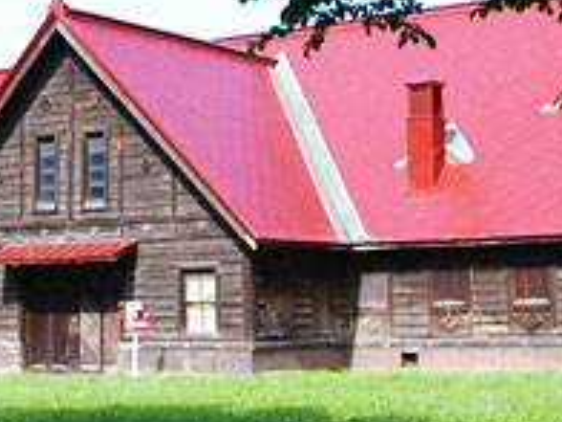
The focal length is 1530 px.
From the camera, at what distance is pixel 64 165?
34331 millimetres

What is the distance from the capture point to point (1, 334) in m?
34.9

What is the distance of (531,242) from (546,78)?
17.4 ft

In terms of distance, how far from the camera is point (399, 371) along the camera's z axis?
32100mm

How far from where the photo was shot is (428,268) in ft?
108

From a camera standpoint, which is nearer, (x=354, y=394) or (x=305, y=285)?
(x=354, y=394)

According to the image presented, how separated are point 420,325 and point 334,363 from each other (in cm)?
201

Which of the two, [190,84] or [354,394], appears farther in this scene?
[190,84]

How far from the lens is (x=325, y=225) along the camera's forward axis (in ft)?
109

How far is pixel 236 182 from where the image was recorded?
3218 centimetres

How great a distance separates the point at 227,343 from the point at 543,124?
8517mm

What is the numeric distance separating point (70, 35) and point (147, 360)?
24.1ft

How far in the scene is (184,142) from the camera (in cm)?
3229

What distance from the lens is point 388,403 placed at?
21.9 metres

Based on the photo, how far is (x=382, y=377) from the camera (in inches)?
1162

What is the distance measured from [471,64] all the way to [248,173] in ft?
22.4

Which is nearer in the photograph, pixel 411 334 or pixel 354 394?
pixel 354 394

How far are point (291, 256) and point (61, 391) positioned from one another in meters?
8.12

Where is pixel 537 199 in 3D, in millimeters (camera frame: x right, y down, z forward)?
(5162, -257, 31934)

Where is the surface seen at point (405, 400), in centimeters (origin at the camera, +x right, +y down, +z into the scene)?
(176, 271, 2262)

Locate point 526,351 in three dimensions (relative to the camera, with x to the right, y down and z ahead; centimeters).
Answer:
(486, 279, 3173)
